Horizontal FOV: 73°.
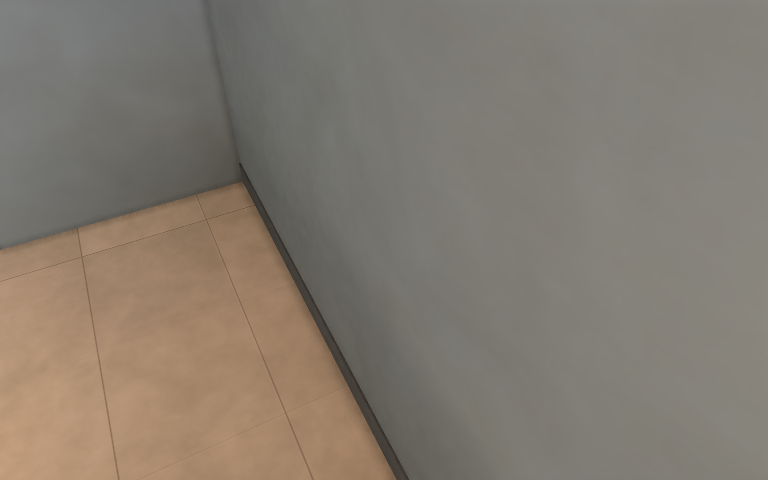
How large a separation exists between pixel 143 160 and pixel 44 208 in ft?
1.530

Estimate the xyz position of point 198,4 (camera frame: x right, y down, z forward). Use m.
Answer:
(-0.729, -0.926, 2.053)

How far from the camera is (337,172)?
1248 millimetres

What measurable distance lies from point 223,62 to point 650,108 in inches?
80.18

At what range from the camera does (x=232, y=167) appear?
2.623 meters

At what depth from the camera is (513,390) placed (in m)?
0.803

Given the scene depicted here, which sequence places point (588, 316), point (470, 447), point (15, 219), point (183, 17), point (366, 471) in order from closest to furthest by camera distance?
point (588, 316)
point (470, 447)
point (366, 471)
point (183, 17)
point (15, 219)

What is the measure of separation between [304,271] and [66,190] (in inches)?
46.17

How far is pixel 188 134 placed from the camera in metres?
2.394

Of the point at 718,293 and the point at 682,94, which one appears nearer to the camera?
the point at 682,94

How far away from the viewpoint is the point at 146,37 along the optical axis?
80.43 inches

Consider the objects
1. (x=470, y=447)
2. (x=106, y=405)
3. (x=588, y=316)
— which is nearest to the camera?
(x=588, y=316)

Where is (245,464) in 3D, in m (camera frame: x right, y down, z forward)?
(-0.454, 0.735, 1.710)

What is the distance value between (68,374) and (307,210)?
112.1cm

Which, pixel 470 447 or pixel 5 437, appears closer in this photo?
pixel 470 447

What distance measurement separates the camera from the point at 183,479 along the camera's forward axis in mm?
1672

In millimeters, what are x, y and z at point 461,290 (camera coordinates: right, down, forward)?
(127, 83, 854)

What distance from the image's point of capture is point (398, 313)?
1175 mm

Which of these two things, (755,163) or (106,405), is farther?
(106,405)

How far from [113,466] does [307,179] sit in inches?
44.66

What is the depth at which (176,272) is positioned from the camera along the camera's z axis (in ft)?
7.450

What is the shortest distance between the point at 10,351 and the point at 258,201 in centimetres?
112.3

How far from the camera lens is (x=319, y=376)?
194.1 centimetres
